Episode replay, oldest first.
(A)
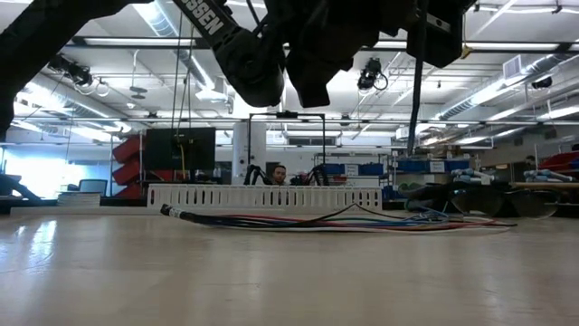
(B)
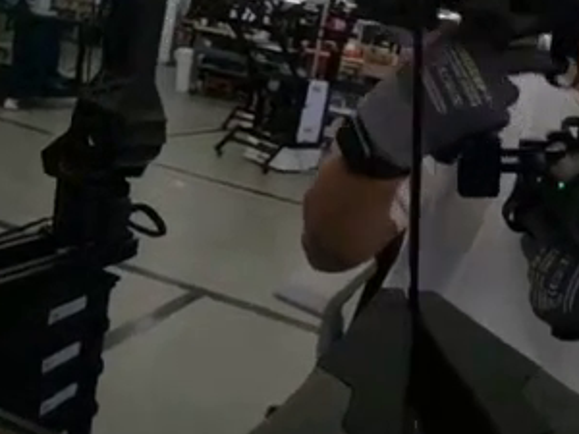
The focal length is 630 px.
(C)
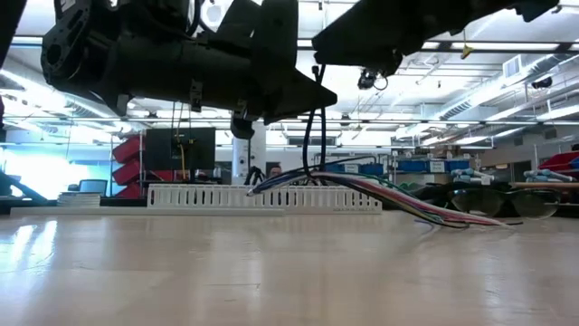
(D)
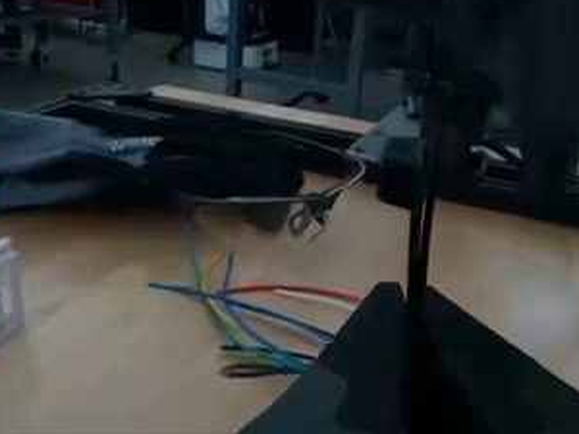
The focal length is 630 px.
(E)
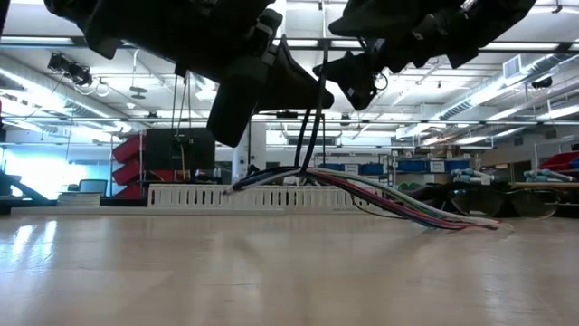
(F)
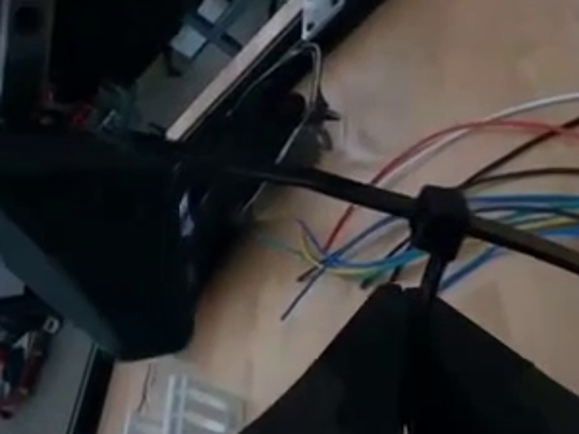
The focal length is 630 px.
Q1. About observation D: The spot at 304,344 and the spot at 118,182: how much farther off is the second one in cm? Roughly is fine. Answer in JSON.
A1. {"result_cm": 11}

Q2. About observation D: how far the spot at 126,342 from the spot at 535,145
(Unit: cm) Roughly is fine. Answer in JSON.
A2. {"result_cm": 27}

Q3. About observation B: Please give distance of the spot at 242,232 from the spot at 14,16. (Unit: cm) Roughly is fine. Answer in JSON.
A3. {"result_cm": 283}

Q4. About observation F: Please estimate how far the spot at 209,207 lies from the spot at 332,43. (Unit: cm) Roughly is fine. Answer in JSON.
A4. {"result_cm": 18}

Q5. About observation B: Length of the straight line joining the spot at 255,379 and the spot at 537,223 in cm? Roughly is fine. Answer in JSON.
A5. {"result_cm": 187}

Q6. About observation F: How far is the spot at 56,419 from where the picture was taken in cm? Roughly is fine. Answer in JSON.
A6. {"result_cm": 327}

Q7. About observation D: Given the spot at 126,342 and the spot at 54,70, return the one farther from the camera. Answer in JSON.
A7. {"result": "spot at 54,70"}

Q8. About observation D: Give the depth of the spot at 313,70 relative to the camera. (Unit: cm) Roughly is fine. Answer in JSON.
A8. {"result_cm": 349}

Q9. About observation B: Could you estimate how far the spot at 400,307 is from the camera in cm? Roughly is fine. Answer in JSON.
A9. {"result_cm": 9}

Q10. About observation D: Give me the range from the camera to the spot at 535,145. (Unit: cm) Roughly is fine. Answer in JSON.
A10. {"result_cm": 8}

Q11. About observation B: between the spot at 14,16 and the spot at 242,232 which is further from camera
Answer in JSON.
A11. {"result": "spot at 14,16"}

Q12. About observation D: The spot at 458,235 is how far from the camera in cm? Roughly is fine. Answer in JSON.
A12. {"result_cm": 44}

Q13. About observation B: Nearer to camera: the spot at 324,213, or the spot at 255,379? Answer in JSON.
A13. {"result": "spot at 324,213"}

